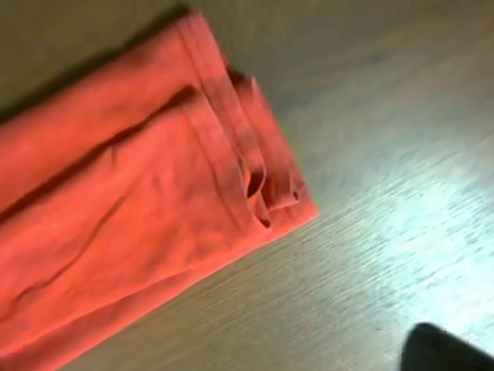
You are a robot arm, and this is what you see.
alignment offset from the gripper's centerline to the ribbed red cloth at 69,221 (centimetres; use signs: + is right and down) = [-7.5, 6.0]
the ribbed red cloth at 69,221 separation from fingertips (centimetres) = 18.2
